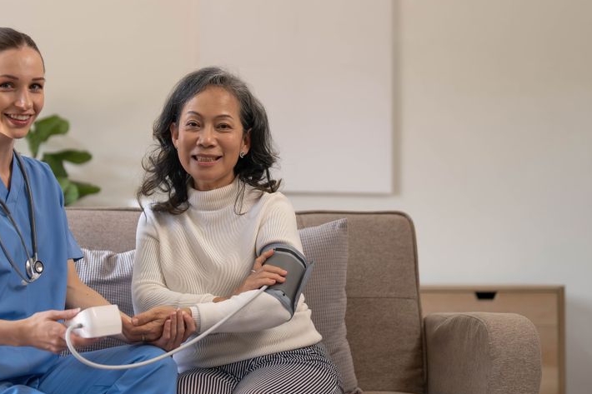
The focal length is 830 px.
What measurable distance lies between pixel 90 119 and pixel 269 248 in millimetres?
1770

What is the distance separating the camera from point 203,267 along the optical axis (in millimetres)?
1809

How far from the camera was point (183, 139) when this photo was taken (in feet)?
6.07

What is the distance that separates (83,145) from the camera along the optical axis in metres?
3.30

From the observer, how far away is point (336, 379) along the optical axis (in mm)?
1781

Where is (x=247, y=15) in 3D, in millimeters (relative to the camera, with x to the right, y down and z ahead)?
(-195, -725, 3339)

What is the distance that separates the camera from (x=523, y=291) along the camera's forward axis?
118 inches

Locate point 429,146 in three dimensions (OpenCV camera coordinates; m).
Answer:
(0.54, -0.20, 3.38)

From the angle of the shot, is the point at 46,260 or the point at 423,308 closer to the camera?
the point at 46,260

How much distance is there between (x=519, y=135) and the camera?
3.39m

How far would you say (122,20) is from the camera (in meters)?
3.34

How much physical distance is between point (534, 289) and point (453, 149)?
68cm

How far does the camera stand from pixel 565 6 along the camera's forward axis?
343 cm

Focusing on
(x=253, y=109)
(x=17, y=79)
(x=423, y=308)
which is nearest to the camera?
(x=17, y=79)

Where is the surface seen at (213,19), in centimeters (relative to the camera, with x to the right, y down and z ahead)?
(-33, -71, 333)

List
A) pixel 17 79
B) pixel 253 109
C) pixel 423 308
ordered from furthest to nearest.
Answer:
pixel 423 308 → pixel 253 109 → pixel 17 79

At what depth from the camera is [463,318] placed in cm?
191

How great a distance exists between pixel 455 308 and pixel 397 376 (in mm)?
960

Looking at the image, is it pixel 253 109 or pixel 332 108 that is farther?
pixel 332 108

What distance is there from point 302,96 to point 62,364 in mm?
1967

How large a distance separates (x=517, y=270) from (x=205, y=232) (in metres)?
1.90

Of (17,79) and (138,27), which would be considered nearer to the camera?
(17,79)

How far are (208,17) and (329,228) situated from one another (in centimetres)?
155
